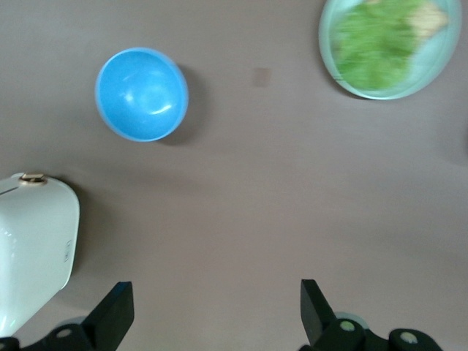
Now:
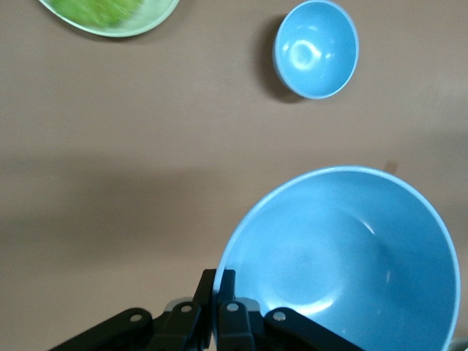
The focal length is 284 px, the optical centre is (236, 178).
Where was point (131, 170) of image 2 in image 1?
[341, 200]
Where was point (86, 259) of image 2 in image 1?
[283, 259]
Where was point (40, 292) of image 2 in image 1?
[243, 273]
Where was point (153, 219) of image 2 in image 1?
[343, 243]
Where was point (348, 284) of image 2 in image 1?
out of view
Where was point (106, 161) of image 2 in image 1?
[325, 189]
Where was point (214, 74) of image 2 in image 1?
[435, 138]
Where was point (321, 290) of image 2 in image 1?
out of view
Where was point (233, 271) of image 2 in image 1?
on the gripper
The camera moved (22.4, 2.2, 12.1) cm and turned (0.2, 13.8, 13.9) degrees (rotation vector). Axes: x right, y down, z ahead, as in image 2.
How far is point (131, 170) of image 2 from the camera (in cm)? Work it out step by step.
Match in image 1: (341, 200)
Lens distortion: small
Corrected for the turn = (341, 200) rotated by (-0.2, -13.8, -13.9) degrees = (271, 183)
Parallax in x = 271 - 131 = 140 px
Pixels from centre = 271 - 236 = 35 px
Depth = (focal length * move right - pixels from centre * move ahead) / parallax = (284 * 22.4 - 35 * 12.1) / 140 = (6361.6 - 423.5) / 140 = 5938.1 / 140 = 42.4 cm
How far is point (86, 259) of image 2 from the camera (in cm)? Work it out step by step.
Match in image 1: (283, 259)
Lens distortion: small
Corrected for the turn = (283, 259) rotated by (-0.2, -13.8, -13.9) degrees = (233, 253)
Parallax in x = 233 - 86 = 147 px
Pixels from centre = 233 - 236 = -3 px
Depth = (focal length * move right - pixels from centre * move ahead) / parallax = (284 * 22.4 - (-3) * 12.1) / 147 = (6361.6 - (-36.3)) / 147 = 6397.9 / 147 = 43.5 cm
